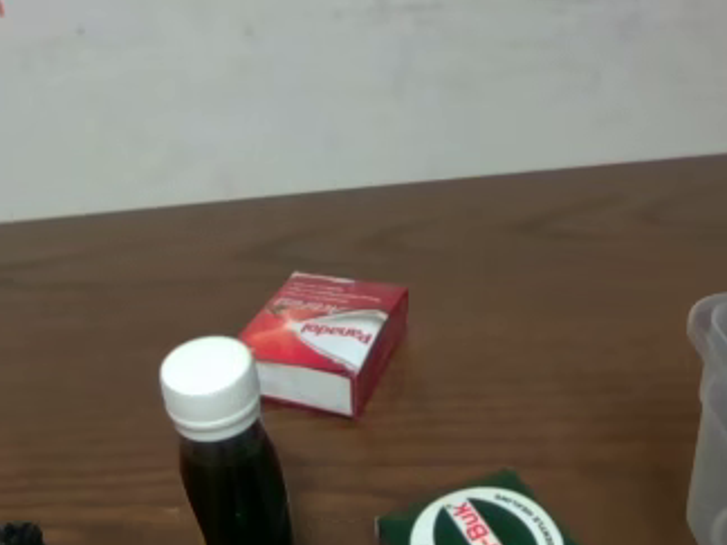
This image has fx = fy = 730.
**Question:** is the point at (86, 187) more distant from the lens than the point at (443, 433)
Answer yes or no.
**Answer:** yes

**Question:** Compute the depth difference, the point at (93, 93) minus the point at (225, 328).
**Answer:** 11.7 centimeters

**Question:** distance the point at (93, 93) and the point at (443, 433)
**Answer:** 39.2 centimeters

**Question:** How far does the point at (225, 328) sit from the point at (104, 539)?
**Answer:** 16.3 centimeters

**Question:** Which one is deeper in the image, the point at (104, 539) or the point at (162, 350)?
**Answer:** the point at (162, 350)

**Question:** For this image, determine the depth of the point at (140, 30).
**Answer:** 54.6 centimeters

**Question:** Compute the norm of the vector from the point at (86, 187) to the point at (162, 350).
**Answer:** 23.3 centimeters

